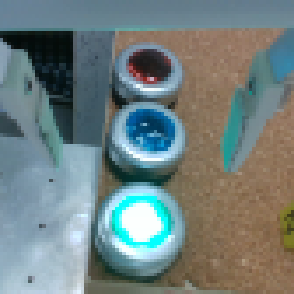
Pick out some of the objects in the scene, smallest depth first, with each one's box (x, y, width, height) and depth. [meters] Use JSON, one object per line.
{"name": "glowing green push button", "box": [112, 196, 60, 52], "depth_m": 0.267}
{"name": "blue push button", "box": [126, 108, 49, 42], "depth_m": 0.308}
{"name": "silver metal plate", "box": [0, 136, 102, 158], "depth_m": 0.765}

